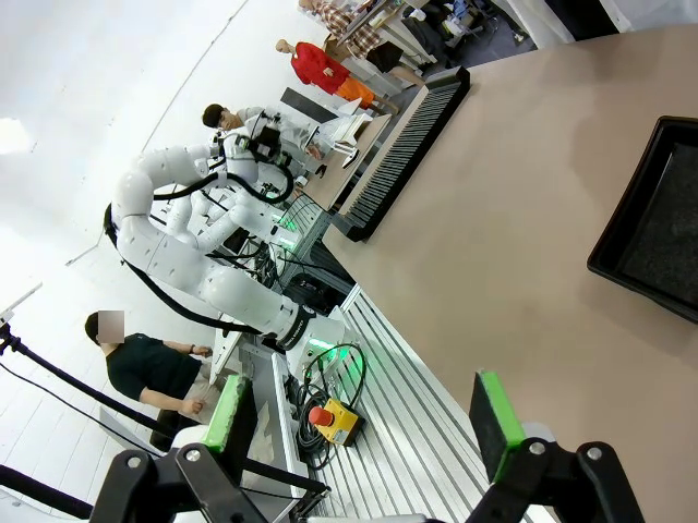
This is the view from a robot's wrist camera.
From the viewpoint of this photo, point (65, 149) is 13.8 ft away.
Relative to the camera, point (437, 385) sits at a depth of 2.3 ft.
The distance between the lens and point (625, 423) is 0.8 ft.
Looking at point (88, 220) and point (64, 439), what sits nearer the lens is point (64, 439).
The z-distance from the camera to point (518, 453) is 0.3 ft.
